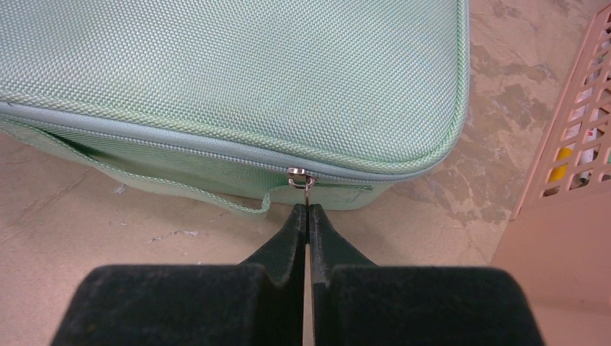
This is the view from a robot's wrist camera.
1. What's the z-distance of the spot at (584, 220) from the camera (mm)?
approx. 169 mm
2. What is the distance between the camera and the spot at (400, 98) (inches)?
approx. 5 in
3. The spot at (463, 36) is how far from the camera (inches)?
approx. 6 in
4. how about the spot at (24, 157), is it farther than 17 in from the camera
no
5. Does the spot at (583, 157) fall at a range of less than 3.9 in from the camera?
no
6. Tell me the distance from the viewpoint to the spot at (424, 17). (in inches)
approx. 6 in
